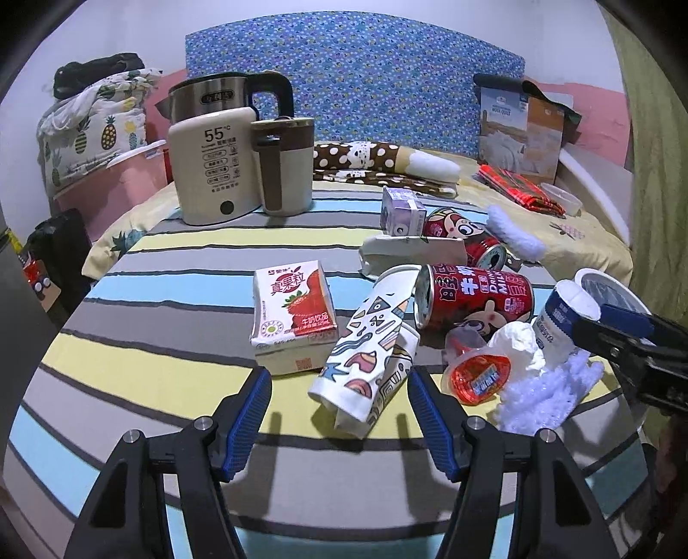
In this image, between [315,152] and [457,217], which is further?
[315,152]

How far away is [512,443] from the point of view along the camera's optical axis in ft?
0.213

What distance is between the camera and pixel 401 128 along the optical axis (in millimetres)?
1184

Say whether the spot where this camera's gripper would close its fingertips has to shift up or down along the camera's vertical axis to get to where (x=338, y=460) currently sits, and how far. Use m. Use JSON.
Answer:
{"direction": "down", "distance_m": 0.048}

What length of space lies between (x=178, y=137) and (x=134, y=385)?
0.300 m

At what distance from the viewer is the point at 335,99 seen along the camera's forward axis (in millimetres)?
1072

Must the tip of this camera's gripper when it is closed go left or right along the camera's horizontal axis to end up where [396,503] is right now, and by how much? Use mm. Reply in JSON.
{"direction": "right", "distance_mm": 28}

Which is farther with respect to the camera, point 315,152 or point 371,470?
point 315,152

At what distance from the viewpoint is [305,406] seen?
5.72 inches

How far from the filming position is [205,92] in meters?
0.227

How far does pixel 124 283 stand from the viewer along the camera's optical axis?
227mm

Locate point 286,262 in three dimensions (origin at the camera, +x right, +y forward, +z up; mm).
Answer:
(-55, 259, 39)

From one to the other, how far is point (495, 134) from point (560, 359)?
55.20 inches

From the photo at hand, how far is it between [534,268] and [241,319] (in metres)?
0.339

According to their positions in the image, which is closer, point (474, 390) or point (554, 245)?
point (474, 390)

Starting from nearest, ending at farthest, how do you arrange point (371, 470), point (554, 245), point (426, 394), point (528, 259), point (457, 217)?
point (426, 394), point (371, 470), point (457, 217), point (528, 259), point (554, 245)

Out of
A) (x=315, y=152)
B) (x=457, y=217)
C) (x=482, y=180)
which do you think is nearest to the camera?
(x=457, y=217)

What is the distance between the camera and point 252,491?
0.104 meters

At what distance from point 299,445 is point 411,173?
29.38 inches

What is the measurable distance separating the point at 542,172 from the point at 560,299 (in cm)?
133.1

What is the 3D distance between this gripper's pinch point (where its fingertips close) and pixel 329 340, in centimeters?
2.5

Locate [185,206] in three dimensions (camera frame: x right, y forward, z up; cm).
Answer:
(-22.8, 32.0, 13.8)

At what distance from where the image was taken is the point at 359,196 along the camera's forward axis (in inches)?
16.20

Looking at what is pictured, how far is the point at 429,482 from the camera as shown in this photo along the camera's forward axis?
0.360ft

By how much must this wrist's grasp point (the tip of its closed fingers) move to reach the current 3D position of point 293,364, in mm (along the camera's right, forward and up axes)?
(-29, 26, -3)

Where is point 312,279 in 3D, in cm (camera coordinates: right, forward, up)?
(-1.9, 17.9, 1.5)

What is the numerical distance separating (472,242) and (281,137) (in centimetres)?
22.7
